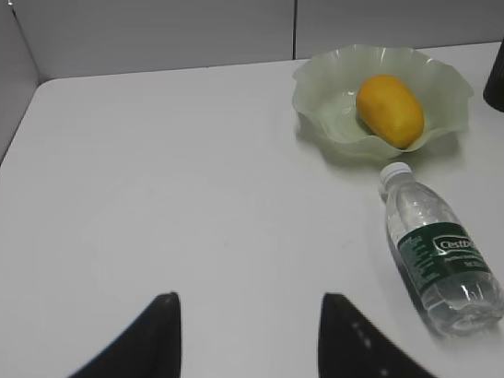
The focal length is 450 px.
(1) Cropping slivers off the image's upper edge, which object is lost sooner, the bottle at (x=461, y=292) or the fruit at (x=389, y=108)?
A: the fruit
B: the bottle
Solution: A
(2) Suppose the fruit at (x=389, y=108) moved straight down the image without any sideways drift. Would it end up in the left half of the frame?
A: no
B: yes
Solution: A
